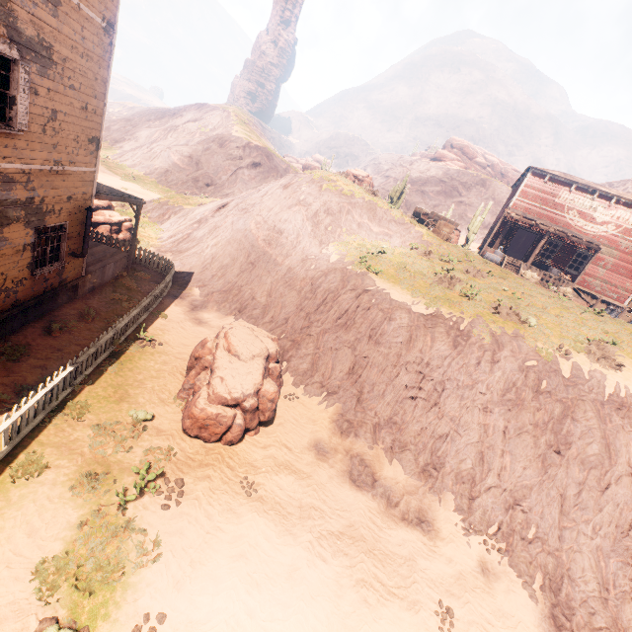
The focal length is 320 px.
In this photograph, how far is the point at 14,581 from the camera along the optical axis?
507 cm

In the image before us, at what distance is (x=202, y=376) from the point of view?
9.45 metres

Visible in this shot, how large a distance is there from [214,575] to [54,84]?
12.0 metres

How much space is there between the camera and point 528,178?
76.0 feet

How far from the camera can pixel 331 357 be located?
43.2 feet

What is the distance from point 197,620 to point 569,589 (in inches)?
374

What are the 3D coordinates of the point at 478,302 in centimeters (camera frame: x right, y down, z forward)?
(715, -59, 1391)

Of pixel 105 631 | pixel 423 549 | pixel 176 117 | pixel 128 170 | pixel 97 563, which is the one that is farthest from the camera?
pixel 176 117

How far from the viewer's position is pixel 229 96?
72.6 meters

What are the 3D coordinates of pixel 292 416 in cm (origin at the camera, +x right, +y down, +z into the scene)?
(-82, 356, 1121)

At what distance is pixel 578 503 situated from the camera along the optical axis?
367 inches

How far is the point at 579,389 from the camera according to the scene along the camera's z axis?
35.3ft

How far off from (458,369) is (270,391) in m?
6.85

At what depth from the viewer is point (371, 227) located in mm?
20328

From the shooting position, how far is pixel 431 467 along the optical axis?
10.6 meters

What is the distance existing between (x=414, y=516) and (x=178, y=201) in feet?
90.8

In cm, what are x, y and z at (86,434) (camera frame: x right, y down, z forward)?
(-557, 286, 766)

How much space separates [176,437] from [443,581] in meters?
7.74

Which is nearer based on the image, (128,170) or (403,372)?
(403,372)

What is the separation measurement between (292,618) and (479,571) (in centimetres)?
550

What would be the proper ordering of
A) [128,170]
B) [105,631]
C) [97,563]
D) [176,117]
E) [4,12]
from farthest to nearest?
[176,117] > [128,170] > [4,12] > [97,563] > [105,631]

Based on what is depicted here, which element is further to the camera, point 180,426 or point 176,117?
point 176,117

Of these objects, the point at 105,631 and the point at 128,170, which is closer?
the point at 105,631
